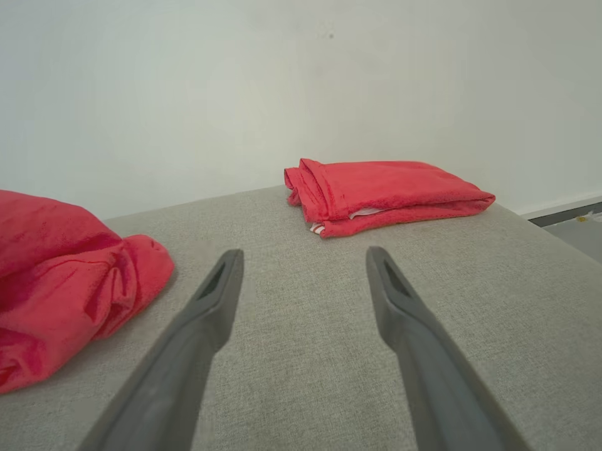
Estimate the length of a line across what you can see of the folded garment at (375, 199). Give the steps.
Real span ≈ 23.7 cm
Edges: (288, 197), (492, 203)
Span in the image = √((492 - 288)² + (203 - 197)²) = 204 px
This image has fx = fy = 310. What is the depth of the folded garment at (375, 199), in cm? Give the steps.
Distance from the camera = focal length × real span / span in the image = 310 × 23.7 / 204 = 36.0 cm
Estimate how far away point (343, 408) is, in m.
0.179
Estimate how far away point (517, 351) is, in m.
0.196
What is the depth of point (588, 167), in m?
0.817
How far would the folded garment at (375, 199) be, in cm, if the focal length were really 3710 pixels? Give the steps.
Distance from the camera = focal length × real span / span in the image = 3710 × 23.7 / 204 = 431.0 cm
